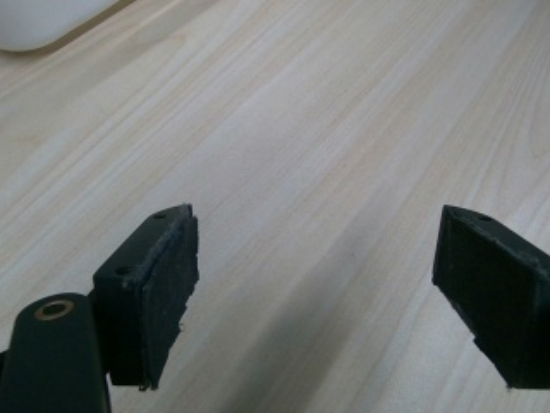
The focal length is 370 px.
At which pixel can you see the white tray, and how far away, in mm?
(14, 21), 159 mm

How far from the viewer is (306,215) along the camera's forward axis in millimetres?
150

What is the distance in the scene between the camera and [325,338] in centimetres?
13.2

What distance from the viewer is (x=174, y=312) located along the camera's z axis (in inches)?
3.23

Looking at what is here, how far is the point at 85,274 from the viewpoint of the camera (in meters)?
0.134

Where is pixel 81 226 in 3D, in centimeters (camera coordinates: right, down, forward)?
(-7.3, 0.7, 14.1)

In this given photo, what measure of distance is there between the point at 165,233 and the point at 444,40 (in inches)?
7.44

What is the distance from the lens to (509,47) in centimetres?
19.9

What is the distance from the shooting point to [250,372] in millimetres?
126

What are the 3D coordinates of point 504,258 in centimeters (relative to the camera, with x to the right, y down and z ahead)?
(4.6, 1.1, 7.4)

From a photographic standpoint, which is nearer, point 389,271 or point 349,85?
point 389,271

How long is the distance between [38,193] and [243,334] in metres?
0.095

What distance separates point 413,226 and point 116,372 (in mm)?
122

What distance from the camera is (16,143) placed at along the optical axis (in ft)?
0.502

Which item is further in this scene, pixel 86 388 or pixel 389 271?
pixel 389 271

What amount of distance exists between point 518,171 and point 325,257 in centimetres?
10.1

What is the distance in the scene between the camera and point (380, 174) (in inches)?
6.32

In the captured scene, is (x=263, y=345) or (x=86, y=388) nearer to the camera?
(x=86, y=388)
